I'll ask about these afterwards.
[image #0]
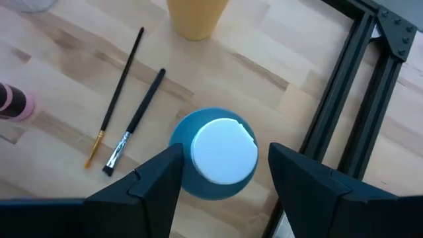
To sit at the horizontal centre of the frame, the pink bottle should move right.
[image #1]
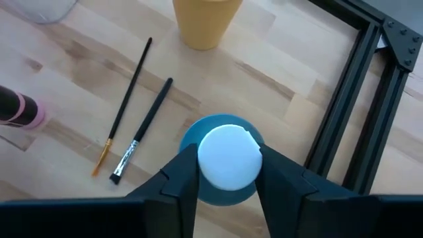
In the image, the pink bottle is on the left.
